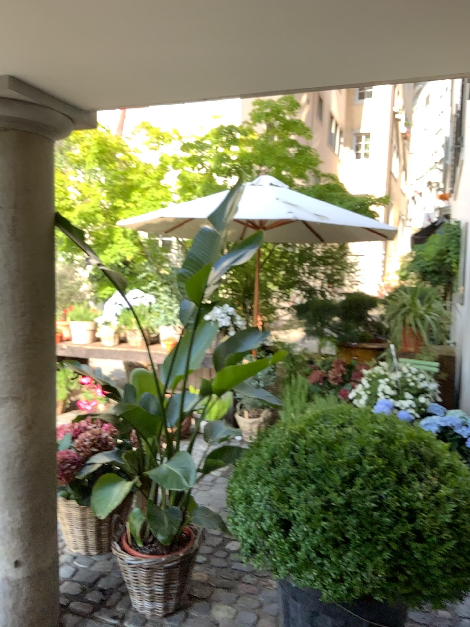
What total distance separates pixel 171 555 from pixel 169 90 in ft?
6.11

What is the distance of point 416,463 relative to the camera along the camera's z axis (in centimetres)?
179

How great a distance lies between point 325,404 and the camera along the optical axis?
7.20 ft

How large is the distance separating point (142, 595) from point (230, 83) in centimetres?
212

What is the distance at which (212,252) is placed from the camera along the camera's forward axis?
242 centimetres

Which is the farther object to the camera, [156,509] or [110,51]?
[156,509]

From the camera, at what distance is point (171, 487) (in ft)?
7.17

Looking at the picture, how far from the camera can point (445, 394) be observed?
451 centimetres

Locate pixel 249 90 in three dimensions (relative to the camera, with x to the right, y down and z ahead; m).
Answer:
(0.05, -0.74, 1.75)

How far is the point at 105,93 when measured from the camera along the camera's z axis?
189cm

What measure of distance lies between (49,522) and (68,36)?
178 cm

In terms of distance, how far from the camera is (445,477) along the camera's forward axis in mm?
1796

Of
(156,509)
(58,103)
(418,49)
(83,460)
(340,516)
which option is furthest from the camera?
(83,460)

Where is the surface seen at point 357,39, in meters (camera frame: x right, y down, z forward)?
(0.33, -0.75, 1.44)

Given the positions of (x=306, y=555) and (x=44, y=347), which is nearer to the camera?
(x=306, y=555)

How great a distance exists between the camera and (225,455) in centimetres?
225

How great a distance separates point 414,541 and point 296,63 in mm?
1516

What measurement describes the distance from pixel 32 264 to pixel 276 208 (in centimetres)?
200

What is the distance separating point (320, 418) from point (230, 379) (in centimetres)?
39

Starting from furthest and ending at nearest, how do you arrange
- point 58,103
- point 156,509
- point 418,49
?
point 156,509 → point 58,103 → point 418,49

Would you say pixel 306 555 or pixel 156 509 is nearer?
pixel 306 555

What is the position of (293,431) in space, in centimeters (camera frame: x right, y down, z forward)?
(21, 44, 193)

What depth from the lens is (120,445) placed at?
242 centimetres
